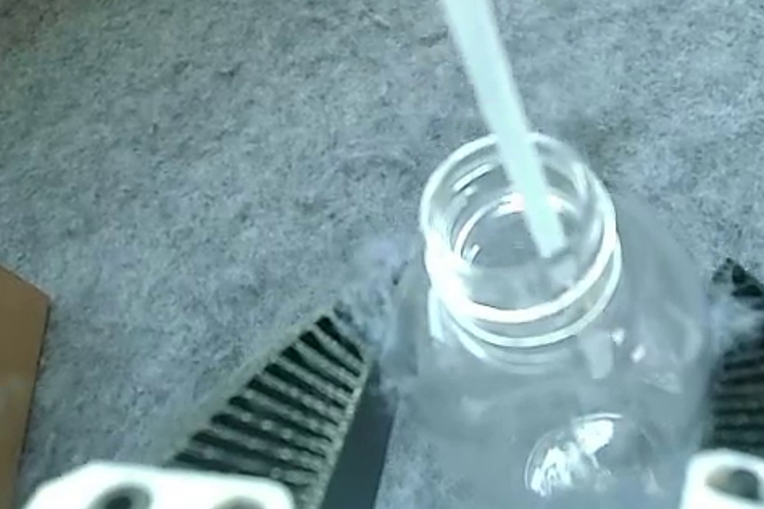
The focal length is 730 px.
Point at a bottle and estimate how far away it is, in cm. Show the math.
Pixel: (556, 372)
Endpoints: (400, 315), (709, 363)
Apparent size = √((709 − 400)² + (363 − 315)²) = 313 px
Physical size ≈ 4.6 cm
Depth = focal length × physical size / apparent size = 730 × 4.6 / 313 = 10.7 cm
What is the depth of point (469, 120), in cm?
26.7
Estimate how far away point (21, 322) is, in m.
0.243
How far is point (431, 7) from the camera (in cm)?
30.3
